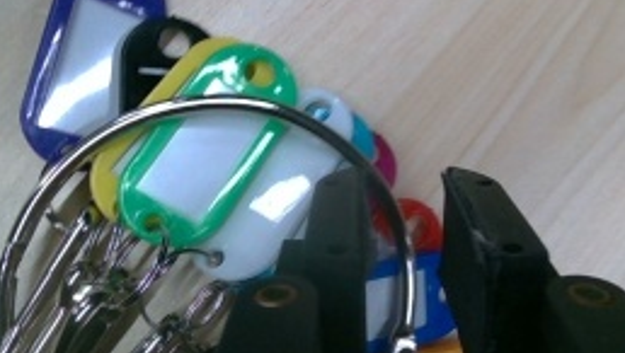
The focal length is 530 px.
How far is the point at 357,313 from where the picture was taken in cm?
7.0

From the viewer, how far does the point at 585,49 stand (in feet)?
0.45

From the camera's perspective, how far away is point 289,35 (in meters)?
0.13

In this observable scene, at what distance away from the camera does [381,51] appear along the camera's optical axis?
0.13m

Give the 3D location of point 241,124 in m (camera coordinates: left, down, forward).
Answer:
(0.015, -0.011, 0.111)

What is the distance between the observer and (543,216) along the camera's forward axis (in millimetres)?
134

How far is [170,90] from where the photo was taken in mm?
113

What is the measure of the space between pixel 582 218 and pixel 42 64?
134 millimetres

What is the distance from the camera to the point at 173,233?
0.11 meters

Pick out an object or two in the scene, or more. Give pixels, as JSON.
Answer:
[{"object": "large steel ring", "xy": [408, 288]}]

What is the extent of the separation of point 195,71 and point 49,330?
60mm

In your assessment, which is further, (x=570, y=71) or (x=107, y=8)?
(x=570, y=71)

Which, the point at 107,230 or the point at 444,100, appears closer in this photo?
the point at 107,230

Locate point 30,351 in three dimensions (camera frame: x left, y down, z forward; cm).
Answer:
(5.5, 3.5, 10.7)

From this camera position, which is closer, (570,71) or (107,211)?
(107,211)

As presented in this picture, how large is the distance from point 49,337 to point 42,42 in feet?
0.20

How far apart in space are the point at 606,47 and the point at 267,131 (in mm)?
98

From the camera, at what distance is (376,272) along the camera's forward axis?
11.6 centimetres
